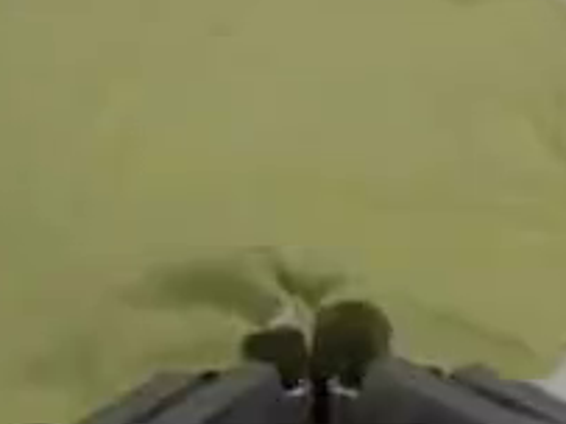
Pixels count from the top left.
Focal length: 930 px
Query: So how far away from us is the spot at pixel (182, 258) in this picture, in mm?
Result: roughly 327 millimetres
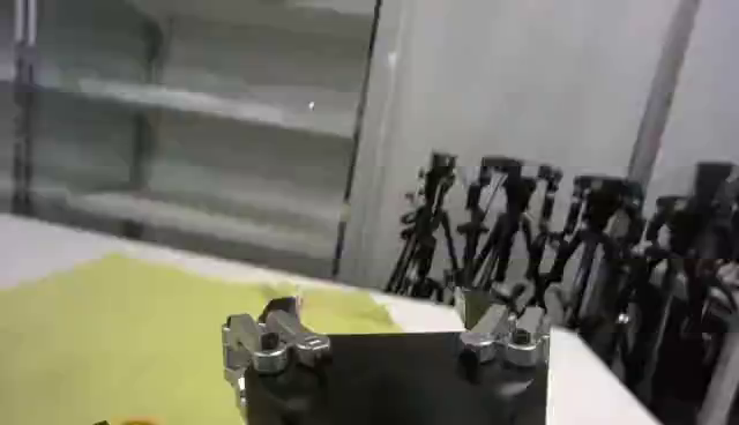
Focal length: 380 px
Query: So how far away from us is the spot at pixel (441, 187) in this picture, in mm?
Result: roughly 1086 millimetres
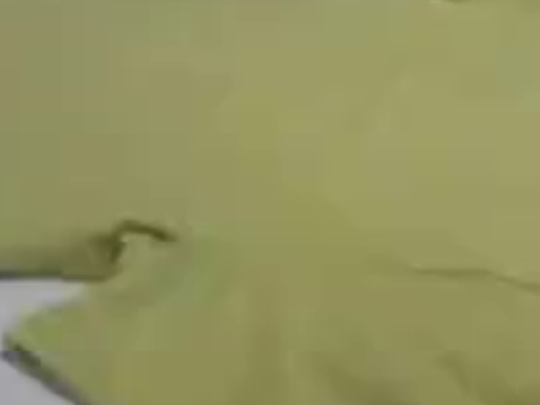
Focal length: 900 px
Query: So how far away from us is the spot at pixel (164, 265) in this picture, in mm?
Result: roughly 335 millimetres
